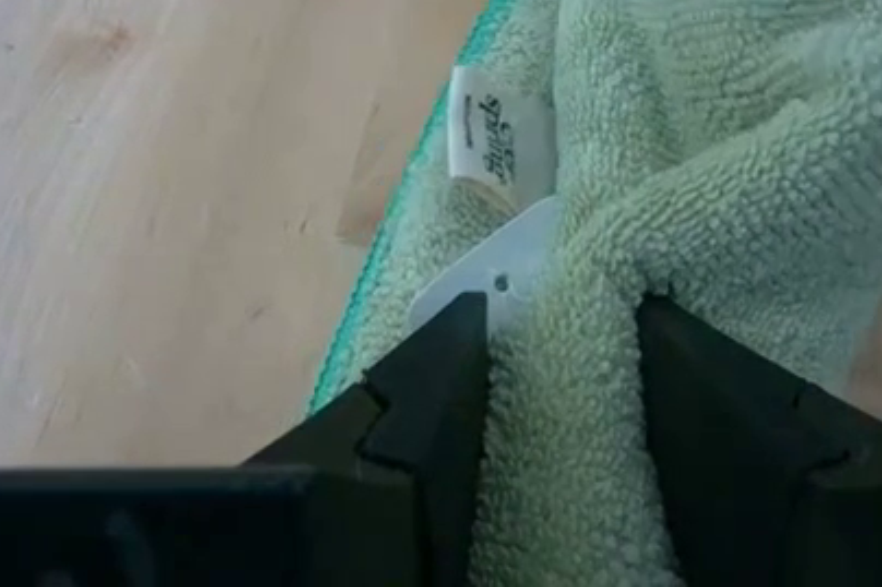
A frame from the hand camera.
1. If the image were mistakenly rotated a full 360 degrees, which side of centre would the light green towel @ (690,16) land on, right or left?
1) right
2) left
1)
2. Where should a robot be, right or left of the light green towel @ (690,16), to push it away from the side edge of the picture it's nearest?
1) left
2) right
2)
